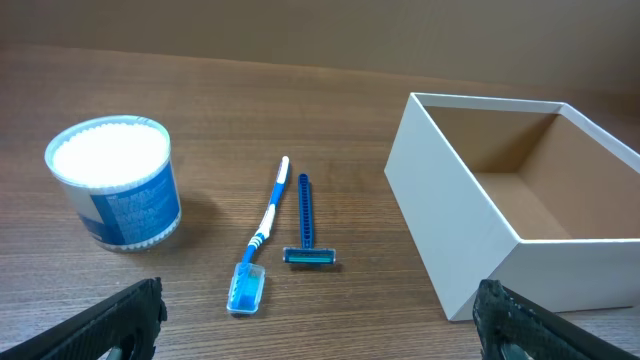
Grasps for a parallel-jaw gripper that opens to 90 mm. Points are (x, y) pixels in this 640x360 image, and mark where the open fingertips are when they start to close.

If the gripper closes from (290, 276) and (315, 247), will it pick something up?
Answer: Yes

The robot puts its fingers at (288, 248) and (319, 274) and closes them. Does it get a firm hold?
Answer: No

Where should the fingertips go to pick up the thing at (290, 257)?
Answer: [[307, 278], [308, 246]]

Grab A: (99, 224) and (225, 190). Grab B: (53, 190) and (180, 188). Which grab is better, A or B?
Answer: B

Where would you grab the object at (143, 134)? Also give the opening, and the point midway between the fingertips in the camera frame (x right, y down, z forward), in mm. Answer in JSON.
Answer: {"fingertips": [[56, 198], [181, 164]], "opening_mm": 90, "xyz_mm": [-157, -1, 258]}

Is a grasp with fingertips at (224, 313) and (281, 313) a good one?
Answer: No

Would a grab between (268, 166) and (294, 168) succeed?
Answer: No

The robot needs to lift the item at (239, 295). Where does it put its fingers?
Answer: [[252, 221], [283, 225]]

